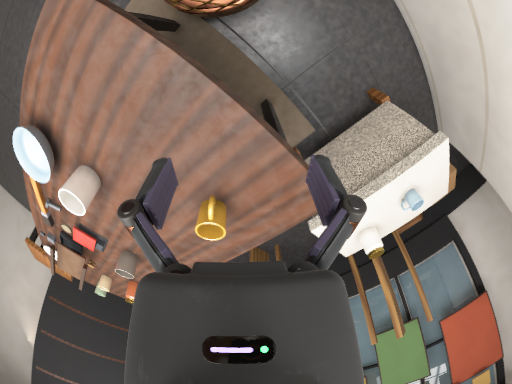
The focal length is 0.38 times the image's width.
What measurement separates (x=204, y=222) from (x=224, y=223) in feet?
0.158

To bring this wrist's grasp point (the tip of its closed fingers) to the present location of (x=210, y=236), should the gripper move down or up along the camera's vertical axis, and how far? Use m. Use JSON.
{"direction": "down", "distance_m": 0.123}

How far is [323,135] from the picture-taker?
48.10 inches

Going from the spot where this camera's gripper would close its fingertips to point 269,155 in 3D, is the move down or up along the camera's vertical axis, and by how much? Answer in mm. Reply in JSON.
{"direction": "up", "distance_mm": 56}

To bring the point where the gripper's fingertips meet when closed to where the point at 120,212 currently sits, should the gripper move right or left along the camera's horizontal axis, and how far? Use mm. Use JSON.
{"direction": "left", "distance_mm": 62}

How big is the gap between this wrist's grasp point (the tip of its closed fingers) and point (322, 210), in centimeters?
6.2

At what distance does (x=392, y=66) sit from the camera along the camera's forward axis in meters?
0.847

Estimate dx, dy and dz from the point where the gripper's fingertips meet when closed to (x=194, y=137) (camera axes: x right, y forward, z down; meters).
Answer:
(-0.105, 0.208, -0.086)

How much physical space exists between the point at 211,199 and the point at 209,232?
10.2 centimetres

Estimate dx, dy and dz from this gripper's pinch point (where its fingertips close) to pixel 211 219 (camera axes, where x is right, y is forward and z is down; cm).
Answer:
(-8.5, 27.1, 7.5)

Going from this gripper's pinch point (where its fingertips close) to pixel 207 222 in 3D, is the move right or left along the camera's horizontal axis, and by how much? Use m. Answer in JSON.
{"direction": "left", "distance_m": 0.092}

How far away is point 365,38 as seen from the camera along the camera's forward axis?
0.751 meters

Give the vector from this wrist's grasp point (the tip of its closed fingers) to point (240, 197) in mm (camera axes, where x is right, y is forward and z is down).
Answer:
(-26, 323, 30)

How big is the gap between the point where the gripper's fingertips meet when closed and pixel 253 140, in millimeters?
236

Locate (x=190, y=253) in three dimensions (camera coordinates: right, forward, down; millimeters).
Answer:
(-232, 639, 218)

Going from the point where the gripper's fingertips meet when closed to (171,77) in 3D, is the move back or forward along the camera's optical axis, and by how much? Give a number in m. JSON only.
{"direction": "forward", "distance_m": 0.126}

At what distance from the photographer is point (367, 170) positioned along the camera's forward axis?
30.53 inches

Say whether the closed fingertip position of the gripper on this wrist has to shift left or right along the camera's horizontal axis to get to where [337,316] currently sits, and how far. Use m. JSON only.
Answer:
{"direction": "right", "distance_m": 0.034}

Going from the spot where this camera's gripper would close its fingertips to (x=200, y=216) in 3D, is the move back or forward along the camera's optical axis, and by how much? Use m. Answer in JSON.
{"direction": "forward", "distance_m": 0.285}

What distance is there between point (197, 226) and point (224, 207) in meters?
0.084
